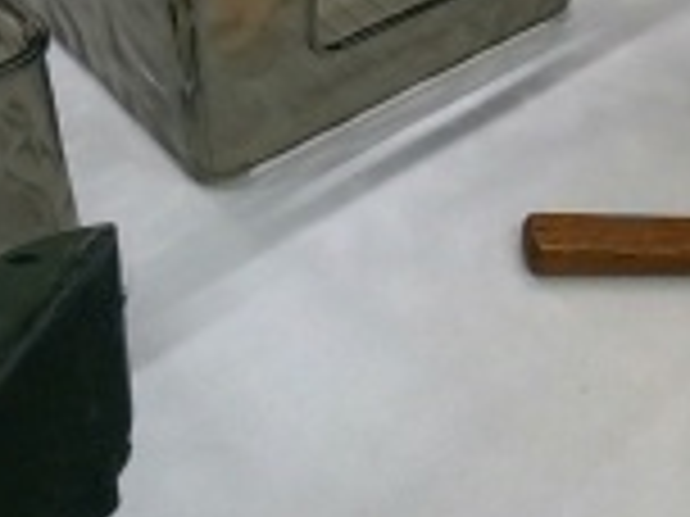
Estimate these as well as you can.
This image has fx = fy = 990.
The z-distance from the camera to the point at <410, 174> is 0.277 m.
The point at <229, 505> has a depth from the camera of 0.211 m.
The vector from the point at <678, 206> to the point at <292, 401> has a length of 0.124 m.
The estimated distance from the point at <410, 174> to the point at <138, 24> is 0.084 m.
